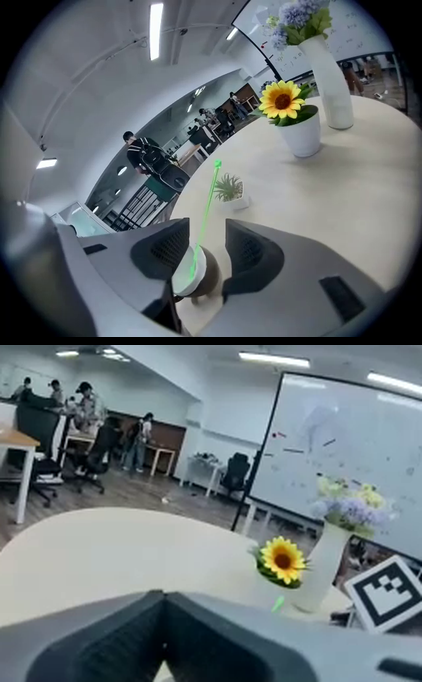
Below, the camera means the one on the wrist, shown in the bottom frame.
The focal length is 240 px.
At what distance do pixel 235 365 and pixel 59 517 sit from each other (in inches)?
201.69

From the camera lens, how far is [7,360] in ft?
9.853

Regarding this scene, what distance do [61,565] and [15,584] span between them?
0.117 metres

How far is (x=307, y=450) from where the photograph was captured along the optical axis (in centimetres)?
143.0

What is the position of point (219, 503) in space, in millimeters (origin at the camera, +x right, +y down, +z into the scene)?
(157, -196, 4671)

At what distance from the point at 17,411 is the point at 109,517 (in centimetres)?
216.9

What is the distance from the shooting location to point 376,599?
213mm

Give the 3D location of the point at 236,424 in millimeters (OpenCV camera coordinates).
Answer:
(568, -1815, 4783)

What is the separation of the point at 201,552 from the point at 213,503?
378.8 cm

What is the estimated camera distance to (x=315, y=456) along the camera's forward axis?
4.647 ft

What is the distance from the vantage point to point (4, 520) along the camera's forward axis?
1.539m

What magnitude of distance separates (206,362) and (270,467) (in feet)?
14.075

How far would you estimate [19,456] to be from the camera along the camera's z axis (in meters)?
1.826

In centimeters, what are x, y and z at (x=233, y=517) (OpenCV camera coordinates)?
(37.3, 7.0, 406.2)

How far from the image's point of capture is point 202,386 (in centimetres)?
481.8

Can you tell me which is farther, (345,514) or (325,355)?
(325,355)

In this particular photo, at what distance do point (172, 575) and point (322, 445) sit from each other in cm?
123.2

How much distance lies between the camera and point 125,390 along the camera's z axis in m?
4.622

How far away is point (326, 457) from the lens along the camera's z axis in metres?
1.390

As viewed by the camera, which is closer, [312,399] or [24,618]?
[24,618]

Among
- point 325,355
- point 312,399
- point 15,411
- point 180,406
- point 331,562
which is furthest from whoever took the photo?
point 180,406

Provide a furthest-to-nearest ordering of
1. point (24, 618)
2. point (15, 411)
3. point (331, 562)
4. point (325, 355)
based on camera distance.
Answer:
1. point (325, 355)
2. point (15, 411)
3. point (331, 562)
4. point (24, 618)

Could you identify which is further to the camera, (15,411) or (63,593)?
(15,411)
